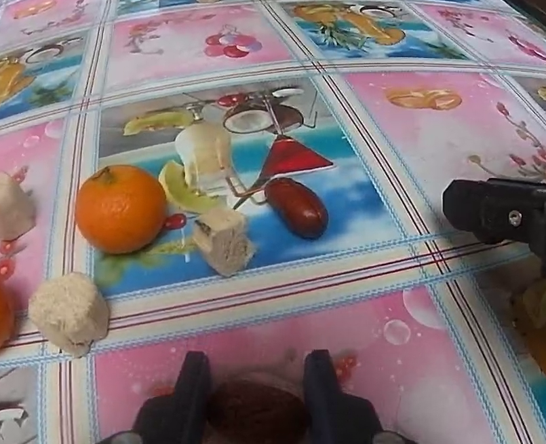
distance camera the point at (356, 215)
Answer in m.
I'd say 0.172 m.
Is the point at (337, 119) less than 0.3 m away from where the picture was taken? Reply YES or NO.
YES
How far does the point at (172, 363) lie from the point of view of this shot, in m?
I'd estimate 0.127 m.
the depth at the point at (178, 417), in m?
Roughly 0.082 m.
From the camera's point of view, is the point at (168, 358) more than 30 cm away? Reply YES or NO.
NO
